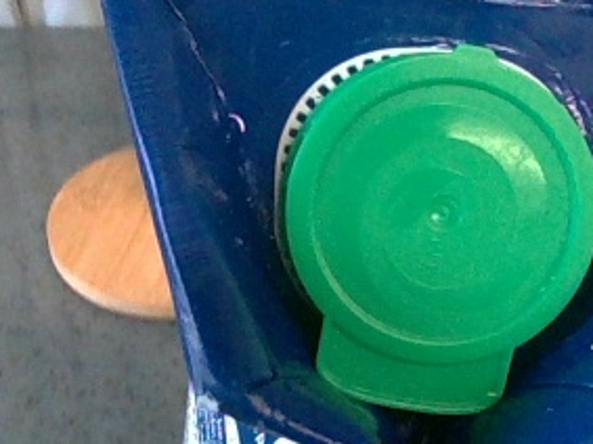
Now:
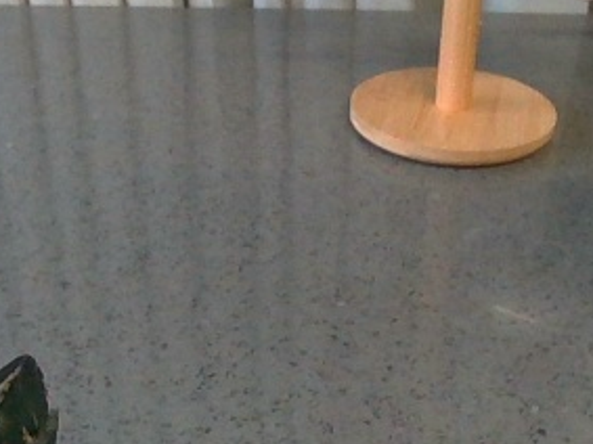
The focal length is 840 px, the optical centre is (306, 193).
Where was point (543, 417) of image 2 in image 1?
out of view
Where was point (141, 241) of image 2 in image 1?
out of view
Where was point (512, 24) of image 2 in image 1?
hidden
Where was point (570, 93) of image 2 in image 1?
hidden
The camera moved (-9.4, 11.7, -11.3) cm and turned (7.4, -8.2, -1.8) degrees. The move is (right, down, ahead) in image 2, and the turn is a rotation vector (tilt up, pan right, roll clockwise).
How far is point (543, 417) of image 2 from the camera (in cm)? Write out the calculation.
In image 1: out of view, so can't triangulate
Depth by eye ~ 30.7 cm
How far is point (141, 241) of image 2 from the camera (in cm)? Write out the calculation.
In image 1: out of view, so can't triangulate
Depth by eye ~ 40.7 cm
